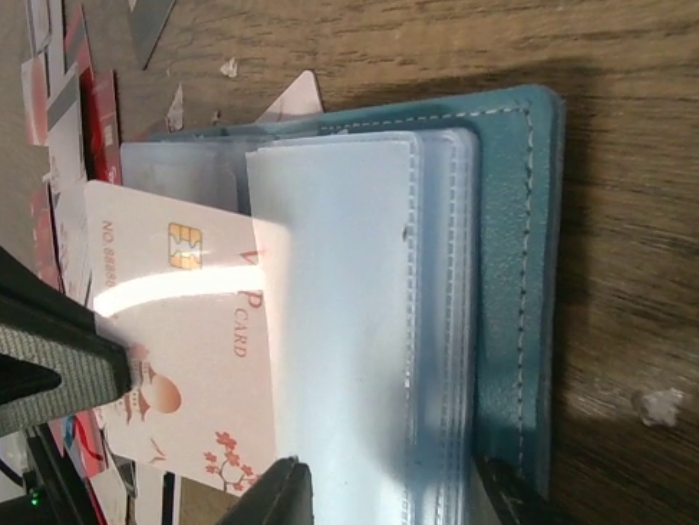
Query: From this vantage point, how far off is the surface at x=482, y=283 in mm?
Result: Roughly 86 mm from the viewpoint.
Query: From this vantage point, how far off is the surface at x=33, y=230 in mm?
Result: Roughly 426 mm from the viewpoint.
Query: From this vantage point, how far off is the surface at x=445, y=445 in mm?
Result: Roughly 91 mm from the viewpoint.
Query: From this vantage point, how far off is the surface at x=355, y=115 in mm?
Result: Roughly 115 mm from the viewpoint.
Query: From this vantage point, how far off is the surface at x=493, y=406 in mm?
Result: Roughly 87 mm from the viewpoint.
